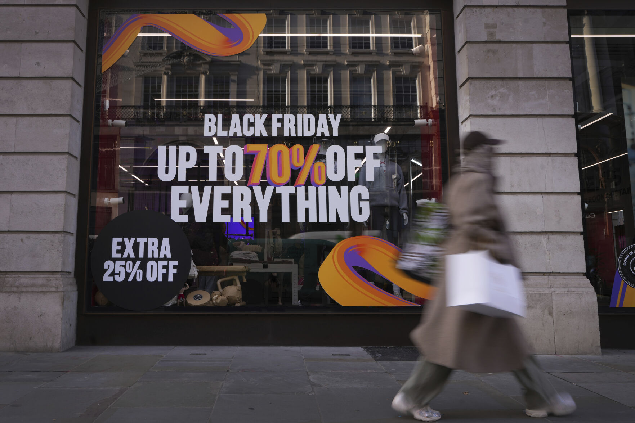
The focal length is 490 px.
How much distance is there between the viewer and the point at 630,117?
25.8 feet

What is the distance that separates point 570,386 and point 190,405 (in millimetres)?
3691

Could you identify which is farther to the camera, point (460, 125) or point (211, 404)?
point (460, 125)

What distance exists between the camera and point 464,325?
3553 millimetres

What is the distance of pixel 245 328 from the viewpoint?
7.21 meters

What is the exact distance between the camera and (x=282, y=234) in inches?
298

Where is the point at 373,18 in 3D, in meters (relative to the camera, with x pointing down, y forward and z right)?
(-3.15, 8.00, 0.91)

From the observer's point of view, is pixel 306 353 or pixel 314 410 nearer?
pixel 314 410

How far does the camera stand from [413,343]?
23.4 ft

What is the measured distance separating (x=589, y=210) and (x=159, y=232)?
6588mm

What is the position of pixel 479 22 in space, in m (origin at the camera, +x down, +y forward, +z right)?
(-2.83, 7.34, 2.43)

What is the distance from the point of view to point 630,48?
26.4ft

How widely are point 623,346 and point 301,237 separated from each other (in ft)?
16.3

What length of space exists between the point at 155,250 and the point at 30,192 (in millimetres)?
1896

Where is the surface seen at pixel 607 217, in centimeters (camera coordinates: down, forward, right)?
(10, 759, 448)

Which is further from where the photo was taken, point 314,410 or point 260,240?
point 260,240

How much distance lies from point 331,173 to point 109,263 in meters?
3.61

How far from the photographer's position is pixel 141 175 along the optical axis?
764cm

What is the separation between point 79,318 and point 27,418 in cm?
361

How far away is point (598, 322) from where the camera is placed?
674 centimetres

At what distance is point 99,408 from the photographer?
4094 millimetres
